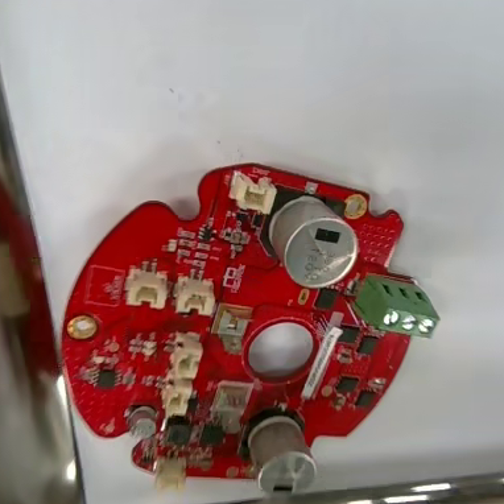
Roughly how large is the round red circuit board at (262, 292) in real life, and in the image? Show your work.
Physical size: about 9.1 cm
Endpoints: (132, 461), (344, 188)
Size in pixels = sqrt((344 - 132)^2 + (461 - 188)^2) = 346 px
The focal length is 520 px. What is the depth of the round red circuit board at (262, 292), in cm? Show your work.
Depth = focal length * physical size / size in pixels = 520 * 9.1 / 346 = 13.7 cm
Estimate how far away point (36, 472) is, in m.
0.141
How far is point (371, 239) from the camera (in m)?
0.128
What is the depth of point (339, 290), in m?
0.132
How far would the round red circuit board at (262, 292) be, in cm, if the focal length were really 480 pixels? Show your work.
Depth = focal length * physical size / size in pixels = 480 * 9.1 / 346 = 12.6 cm
